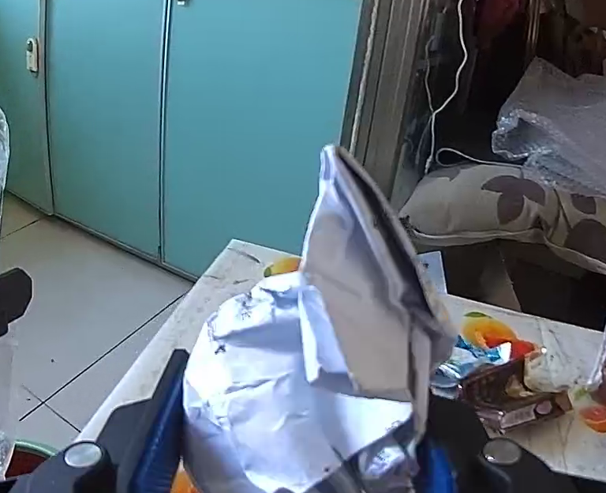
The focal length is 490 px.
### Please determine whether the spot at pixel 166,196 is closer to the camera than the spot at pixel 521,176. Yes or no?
no

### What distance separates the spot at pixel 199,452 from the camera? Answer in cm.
8.8

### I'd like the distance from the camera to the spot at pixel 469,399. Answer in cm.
30.2

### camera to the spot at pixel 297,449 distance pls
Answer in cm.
7.8

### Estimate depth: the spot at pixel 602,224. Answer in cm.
63.1

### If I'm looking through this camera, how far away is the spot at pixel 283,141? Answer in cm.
86.1

